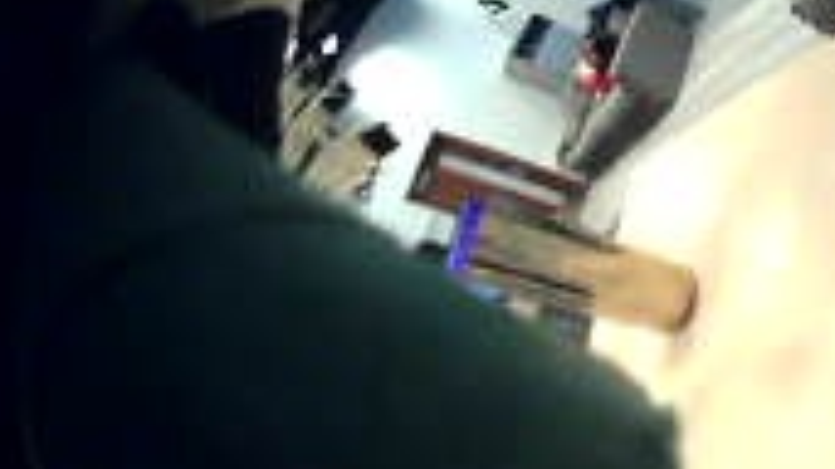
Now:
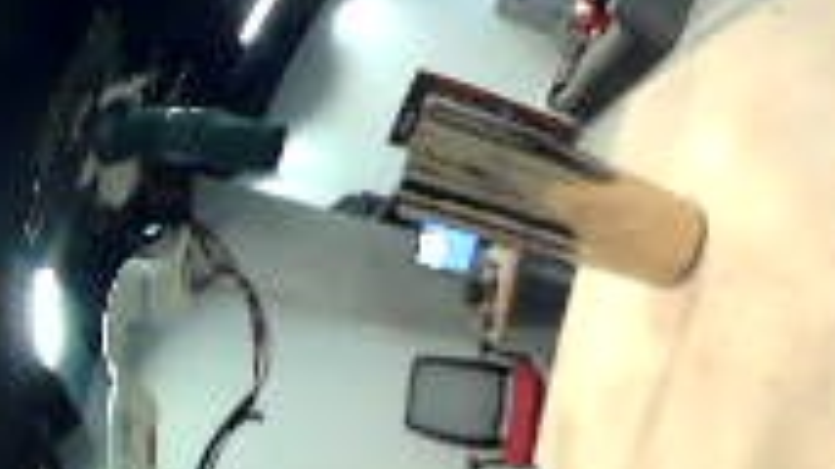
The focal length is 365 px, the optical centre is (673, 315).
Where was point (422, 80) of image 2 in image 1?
[437, 142]
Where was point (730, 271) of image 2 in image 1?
[722, 317]
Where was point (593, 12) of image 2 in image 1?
[595, 75]
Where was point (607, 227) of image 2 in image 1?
[616, 288]
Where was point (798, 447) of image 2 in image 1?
[764, 441]
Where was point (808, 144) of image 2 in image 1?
[766, 217]
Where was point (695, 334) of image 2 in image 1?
[693, 368]
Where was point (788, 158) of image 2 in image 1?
[753, 229]
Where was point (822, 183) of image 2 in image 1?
[776, 248]
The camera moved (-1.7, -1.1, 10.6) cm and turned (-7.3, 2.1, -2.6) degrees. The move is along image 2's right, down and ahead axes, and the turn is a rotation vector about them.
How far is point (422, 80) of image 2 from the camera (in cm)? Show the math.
Same point in image 1: (437, 142)
Lens distortion: too large to triangulate
Estimated depth ≈ 256.1 cm
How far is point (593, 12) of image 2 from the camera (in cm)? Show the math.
Same point in image 1: (595, 75)
Lens distortion: too large to triangulate
Estimated depth ≈ 237.8 cm
